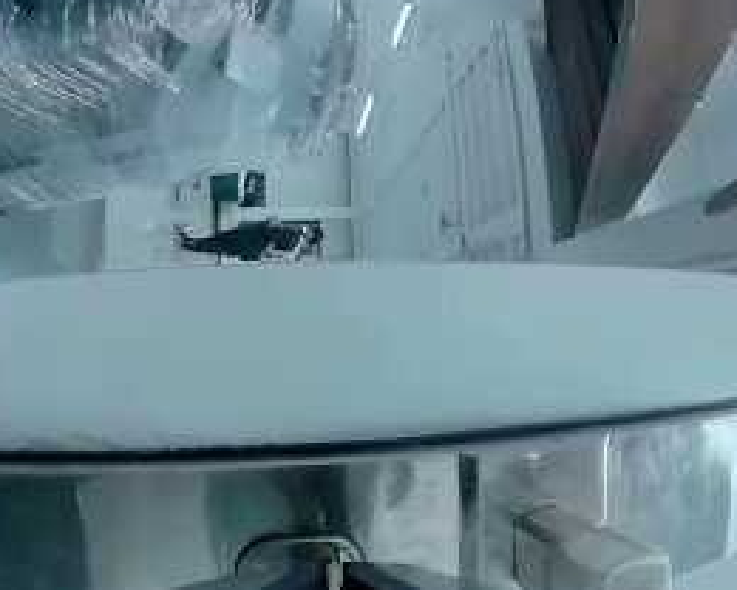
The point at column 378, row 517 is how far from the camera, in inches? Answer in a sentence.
The z-distance from the camera to the point at column 378, row 517 is 5.0 inches.
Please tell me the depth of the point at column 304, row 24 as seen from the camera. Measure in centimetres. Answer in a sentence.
Seen from the camera, the point at column 304, row 24 lies at a depth of 64.9 centimetres.
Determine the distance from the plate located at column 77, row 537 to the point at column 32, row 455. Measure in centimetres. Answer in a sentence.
Measured in 3D, the distance from the plate located at column 77, row 537 to the point at column 32, row 455 is 3.2 centimetres.
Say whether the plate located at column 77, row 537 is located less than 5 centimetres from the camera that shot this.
Nope.
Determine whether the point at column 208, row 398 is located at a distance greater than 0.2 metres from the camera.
Nope.
